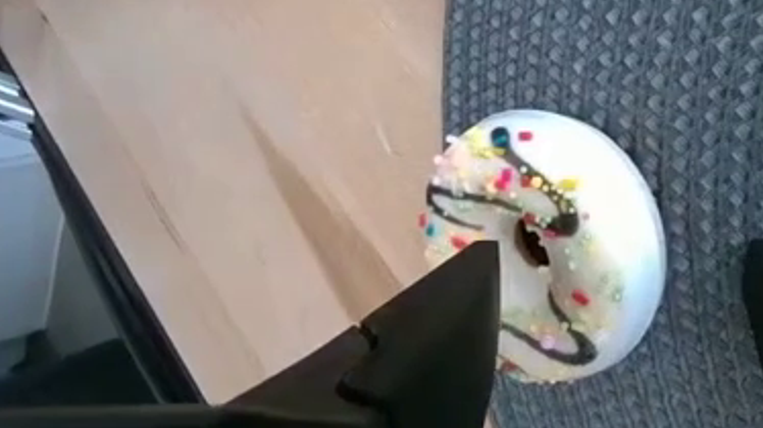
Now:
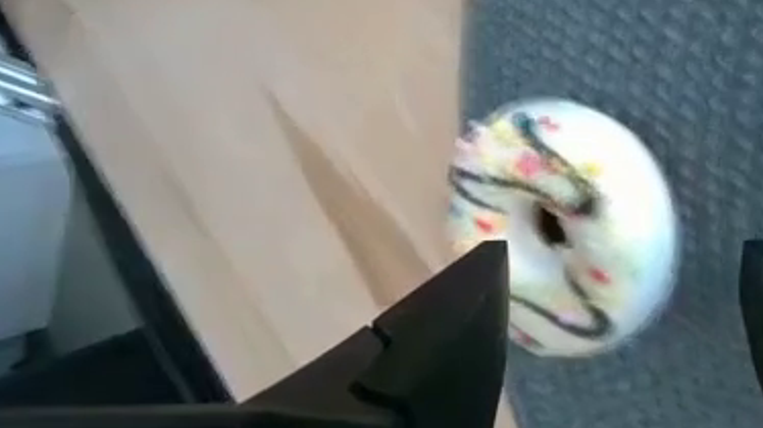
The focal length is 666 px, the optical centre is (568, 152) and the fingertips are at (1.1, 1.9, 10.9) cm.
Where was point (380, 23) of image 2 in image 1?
[354, 31]
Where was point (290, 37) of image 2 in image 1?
[263, 50]
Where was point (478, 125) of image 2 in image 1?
[455, 140]
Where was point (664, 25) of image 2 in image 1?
[656, 31]
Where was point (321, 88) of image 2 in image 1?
[294, 102]
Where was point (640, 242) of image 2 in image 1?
[625, 262]
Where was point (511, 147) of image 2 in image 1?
[488, 163]
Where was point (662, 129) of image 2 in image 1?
[651, 141]
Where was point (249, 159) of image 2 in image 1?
[223, 175]
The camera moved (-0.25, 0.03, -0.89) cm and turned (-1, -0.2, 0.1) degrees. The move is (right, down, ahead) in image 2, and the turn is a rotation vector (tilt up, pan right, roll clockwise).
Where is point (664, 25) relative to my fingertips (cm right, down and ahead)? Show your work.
Same point in image 1: (656, 31)
Lens distortion: small
Without the rotation = (656, 31) rotated by (1, 0.2, -0.1) degrees = (658, 19)
Parallax in x = 658 - 664 = -6 px, too small to triangulate
Estimated depth: about 11.6 cm
Right of the camera = (x - centre x) * depth / focal length = (664 - 568) * 11.6 / 666 = 1.7 cm
Down from the camera = (y - centre y) * depth / focal length = (25 - 152) * 11.6 / 666 = -2.2 cm
Offset = (right, down, depth) - fingertips = (1.7, -2.2, 11.6) - (1.1, 1.9, 10.9) = (0.6, -4.1, 0.7) cm
Between the fingers? no
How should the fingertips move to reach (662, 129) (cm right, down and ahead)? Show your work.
Same point in image 1: (651, 141)
Lens distortion: small
Without the rotation = (651, 141) rotated by (1, 0.2, -0.1) degrees = (653, 129)
Parallax in x = 653 - 662 = -9 px, too small to triangulate
Estimated depth: about 12.0 cm
Right of the camera = (x - centre x) * depth / focal length = (662 - 568) * 12.0 / 666 = 1.7 cm
Down from the camera = (y - centre y) * depth / focal length = (129 - 152) * 12.0 / 666 = -0.4 cm
Offset = (right, down, depth) - fingertips = (1.7, -0.4, 12.0) - (1.1, 1.9, 10.9) = (0.6, -2.3, 1.1) cm
Between the fingers? no
